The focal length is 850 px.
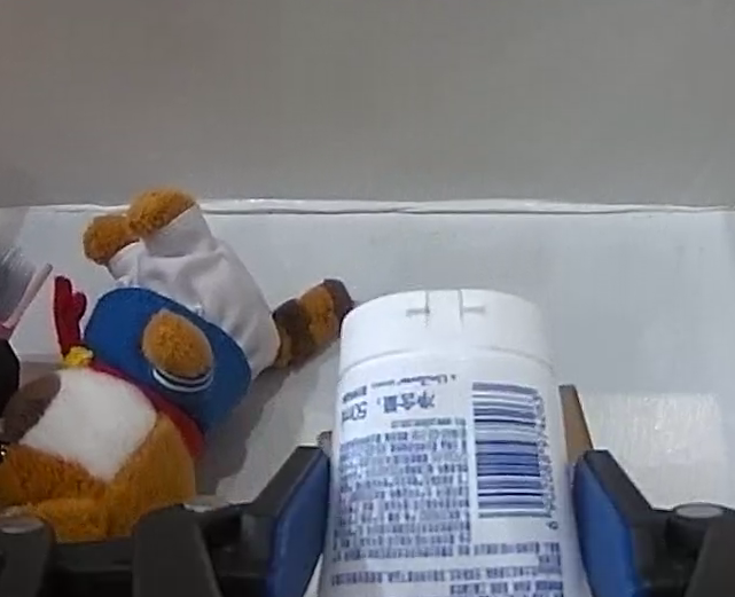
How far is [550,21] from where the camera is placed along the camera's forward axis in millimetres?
203

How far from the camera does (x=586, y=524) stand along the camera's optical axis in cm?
11.5

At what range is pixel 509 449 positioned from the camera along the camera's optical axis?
0.124 meters

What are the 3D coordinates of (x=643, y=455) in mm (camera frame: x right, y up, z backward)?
(66, -38, -197)

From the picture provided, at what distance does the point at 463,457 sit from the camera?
0.404 feet

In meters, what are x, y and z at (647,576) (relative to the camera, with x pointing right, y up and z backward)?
(0.031, -0.032, -0.090)

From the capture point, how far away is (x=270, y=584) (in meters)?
0.095

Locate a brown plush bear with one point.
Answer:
(126, 410)

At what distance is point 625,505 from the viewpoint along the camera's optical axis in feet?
0.338

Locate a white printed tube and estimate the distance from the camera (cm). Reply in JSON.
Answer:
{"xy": [442, 445], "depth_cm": 12.5}

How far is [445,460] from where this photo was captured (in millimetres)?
123

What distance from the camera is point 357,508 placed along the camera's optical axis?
122mm
